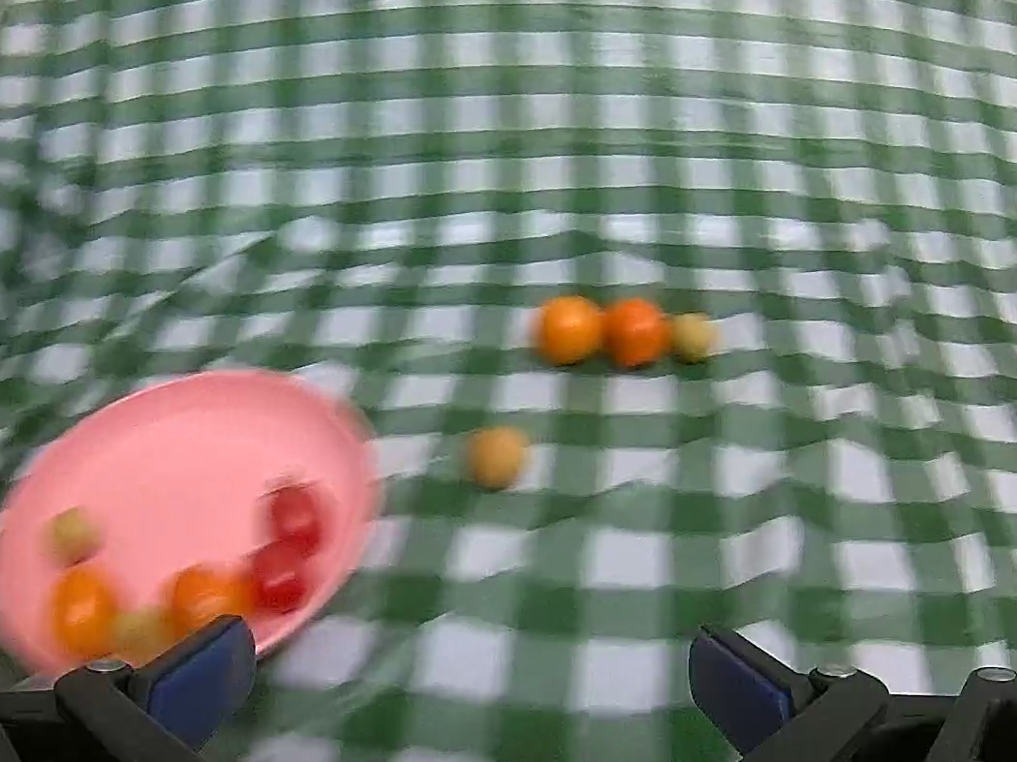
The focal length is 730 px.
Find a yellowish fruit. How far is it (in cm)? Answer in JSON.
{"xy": [498, 458], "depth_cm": 33.4}
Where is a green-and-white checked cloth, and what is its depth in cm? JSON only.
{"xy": [772, 197], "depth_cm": 48.8}
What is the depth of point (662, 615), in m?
0.28
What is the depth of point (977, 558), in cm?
27.2
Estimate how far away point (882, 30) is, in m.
0.47
